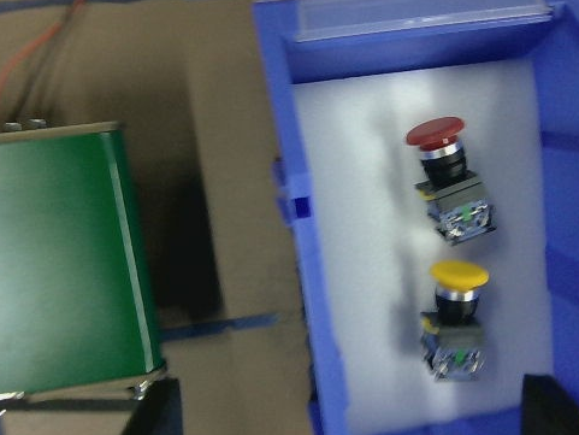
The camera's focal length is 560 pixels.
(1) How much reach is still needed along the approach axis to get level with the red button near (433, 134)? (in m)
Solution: 0.229 metres
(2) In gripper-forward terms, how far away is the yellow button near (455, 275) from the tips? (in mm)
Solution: 240 millimetres
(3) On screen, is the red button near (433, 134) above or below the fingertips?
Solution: Above
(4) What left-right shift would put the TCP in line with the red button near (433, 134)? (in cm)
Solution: 7.4 centimetres to the right
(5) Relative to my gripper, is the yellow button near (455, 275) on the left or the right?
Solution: Right
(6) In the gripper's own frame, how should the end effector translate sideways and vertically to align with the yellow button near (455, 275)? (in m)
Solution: 0.094 metres to the right and 0.032 metres down
